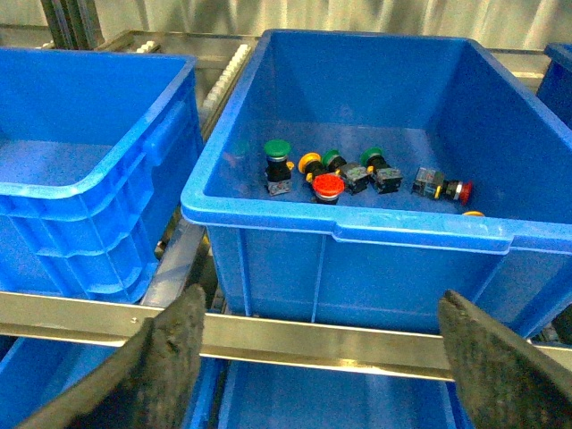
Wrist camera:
How far to go forward till I'm level with the steel bar at (x=313, y=335)?
Answer: roughly 6.6 inches
How far to go forward till I'm level with the red button at (x=328, y=185)?
Answer: roughly 14.7 inches
Tell me which way, left or right, the TCP should go for the red button at (x=328, y=185).
Answer: right
